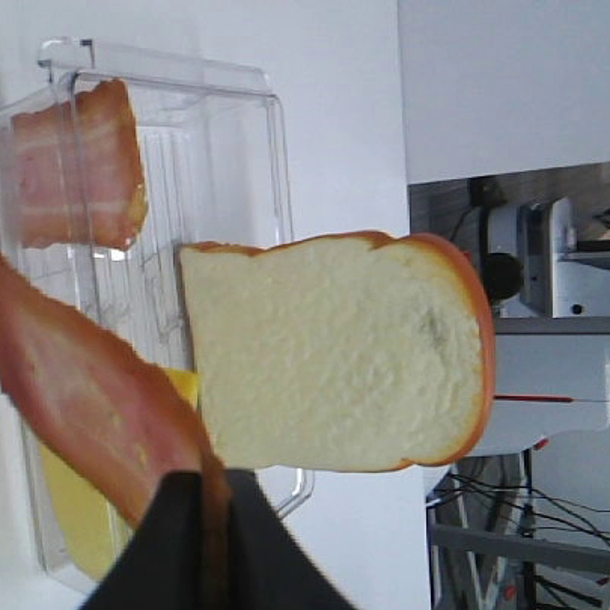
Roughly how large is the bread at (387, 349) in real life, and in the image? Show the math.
True span ≈ 13.2 cm
Edge pixels: (196, 364), (493, 342)
Span in the image = √((493 - 196)² + (364 - 342)²) = 298 px
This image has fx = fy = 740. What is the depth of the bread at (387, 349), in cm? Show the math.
Distance = focal length × true span / span in the image = 740 × 13.2 / 298 = 32.8 cm
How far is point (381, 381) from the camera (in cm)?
30.8
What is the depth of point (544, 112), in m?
0.536
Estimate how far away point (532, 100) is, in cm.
53.9
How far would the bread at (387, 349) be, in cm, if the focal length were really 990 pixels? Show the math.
Distance = focal length × true span / span in the image = 990 × 13.2 / 298 = 43.9 cm
